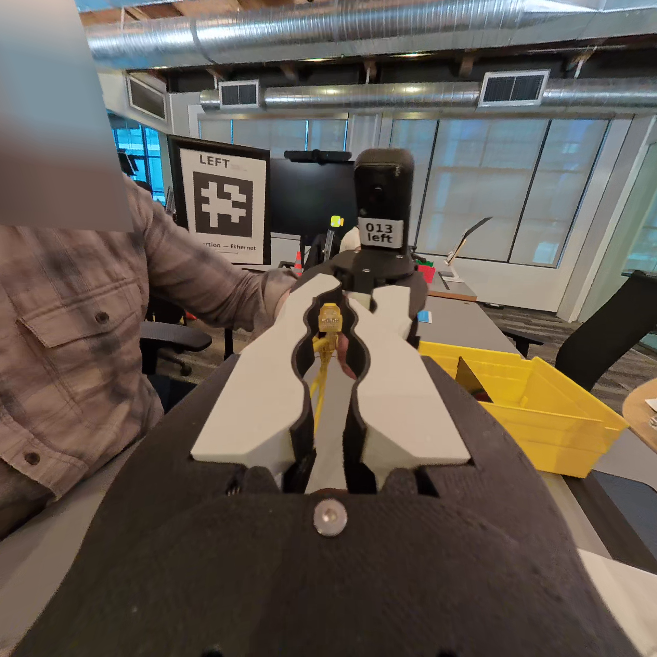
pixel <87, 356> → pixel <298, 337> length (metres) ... 0.33
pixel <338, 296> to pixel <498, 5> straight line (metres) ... 3.50
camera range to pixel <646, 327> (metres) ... 0.80
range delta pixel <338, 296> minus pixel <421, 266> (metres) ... -1.81
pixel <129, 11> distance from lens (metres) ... 3.38
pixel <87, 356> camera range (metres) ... 0.30
